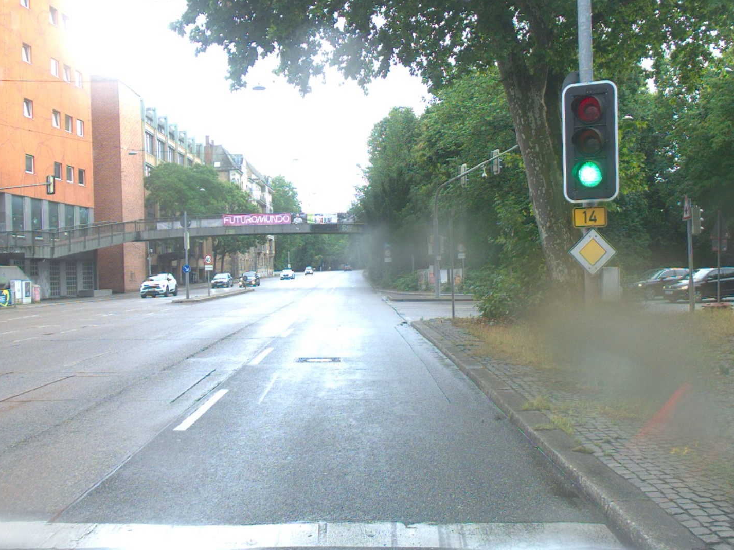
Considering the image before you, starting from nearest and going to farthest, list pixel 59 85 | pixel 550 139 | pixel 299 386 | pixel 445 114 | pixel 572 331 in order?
1. pixel 299 386
2. pixel 572 331
3. pixel 550 139
4. pixel 445 114
5. pixel 59 85

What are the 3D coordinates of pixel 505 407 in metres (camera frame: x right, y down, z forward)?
(1.54, 1.41, 9.24)

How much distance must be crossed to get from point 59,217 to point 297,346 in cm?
5402

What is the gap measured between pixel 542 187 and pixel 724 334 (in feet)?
22.7

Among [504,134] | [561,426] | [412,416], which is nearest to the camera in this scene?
[561,426]

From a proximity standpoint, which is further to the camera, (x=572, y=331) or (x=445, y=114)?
(x=445, y=114)

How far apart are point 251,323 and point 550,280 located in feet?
29.9

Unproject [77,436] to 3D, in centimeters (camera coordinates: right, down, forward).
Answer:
(-270, 144, 774)

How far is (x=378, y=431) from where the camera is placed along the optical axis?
7.98 m

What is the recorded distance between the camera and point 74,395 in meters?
10.5

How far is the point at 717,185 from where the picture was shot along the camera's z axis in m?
60.9

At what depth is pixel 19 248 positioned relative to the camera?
55.0 metres

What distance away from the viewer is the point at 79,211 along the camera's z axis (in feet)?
227

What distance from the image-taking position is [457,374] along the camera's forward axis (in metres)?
12.2

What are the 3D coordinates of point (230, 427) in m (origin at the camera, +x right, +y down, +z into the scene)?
(-1.34, 1.43, 8.13)

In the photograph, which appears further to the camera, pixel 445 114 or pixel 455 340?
pixel 445 114

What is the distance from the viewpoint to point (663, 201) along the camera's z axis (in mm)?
65528

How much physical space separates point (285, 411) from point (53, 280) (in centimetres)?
6017

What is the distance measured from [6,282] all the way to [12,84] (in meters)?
15.2

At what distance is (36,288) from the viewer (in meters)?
55.4

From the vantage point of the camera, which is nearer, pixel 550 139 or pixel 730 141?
pixel 550 139

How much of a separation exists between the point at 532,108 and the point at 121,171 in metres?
61.1

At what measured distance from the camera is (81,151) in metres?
69.7
